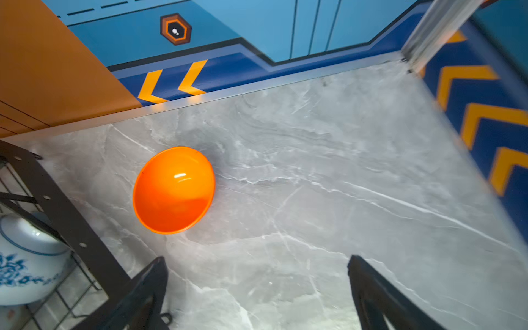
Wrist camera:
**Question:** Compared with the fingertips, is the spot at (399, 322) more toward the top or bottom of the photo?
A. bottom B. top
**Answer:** A

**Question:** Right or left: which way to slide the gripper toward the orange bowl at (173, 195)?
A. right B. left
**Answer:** B

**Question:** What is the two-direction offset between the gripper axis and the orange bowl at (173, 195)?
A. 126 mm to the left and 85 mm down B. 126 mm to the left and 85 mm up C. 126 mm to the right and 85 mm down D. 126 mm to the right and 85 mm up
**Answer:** A

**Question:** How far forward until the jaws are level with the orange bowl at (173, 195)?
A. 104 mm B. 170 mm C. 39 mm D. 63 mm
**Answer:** B

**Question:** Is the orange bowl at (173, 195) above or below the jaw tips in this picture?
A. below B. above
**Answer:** B

